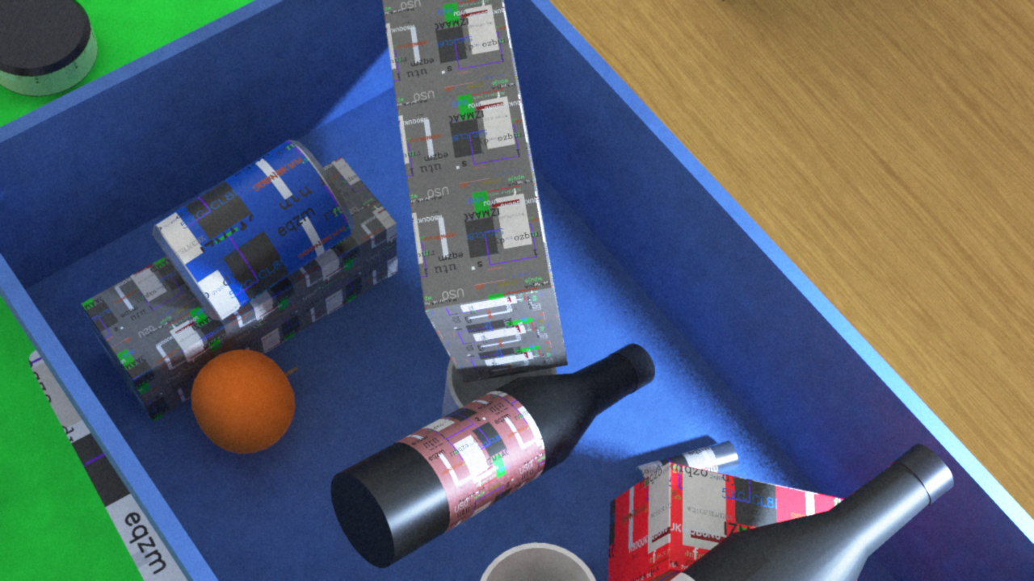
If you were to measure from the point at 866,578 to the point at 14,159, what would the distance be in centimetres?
63.2

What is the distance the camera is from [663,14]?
2015mm

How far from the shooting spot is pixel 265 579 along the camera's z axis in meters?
0.820

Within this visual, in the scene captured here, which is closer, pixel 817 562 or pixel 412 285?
pixel 817 562

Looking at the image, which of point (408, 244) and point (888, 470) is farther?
point (408, 244)

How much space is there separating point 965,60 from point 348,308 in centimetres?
146.6

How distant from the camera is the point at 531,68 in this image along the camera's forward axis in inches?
35.48

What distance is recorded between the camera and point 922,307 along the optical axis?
181.4 centimetres

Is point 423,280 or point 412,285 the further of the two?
point 412,285

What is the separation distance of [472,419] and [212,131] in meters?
0.316

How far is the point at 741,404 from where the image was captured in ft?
2.988

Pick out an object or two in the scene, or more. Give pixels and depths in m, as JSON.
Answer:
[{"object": "box", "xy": [472, 187], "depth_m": 0.682}]

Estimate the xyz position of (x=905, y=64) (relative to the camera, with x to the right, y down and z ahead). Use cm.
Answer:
(63.5, -37.0, 201.8)

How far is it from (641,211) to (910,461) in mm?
281

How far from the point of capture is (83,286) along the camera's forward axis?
2.959ft

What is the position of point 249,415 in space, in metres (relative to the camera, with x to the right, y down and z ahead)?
(-0.174, 0.082, 0.804)

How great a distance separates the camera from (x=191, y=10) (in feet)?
3.367

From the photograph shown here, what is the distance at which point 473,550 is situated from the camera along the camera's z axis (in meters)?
0.842
